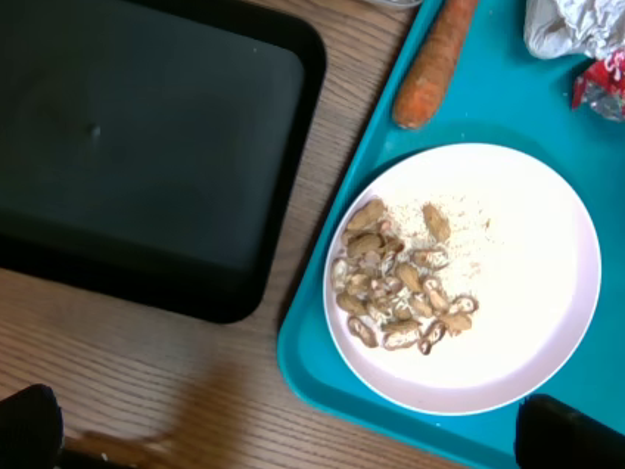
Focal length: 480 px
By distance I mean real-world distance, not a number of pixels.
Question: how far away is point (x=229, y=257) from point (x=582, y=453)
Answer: 10.5 in

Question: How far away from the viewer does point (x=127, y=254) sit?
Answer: 12.5 in

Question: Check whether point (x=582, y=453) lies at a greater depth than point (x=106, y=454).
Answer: no

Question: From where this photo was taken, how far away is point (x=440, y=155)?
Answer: 12.4 in

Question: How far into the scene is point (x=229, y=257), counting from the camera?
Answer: 12.7 in

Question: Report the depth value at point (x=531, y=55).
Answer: 12.6 in

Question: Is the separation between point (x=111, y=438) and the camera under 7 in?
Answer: no

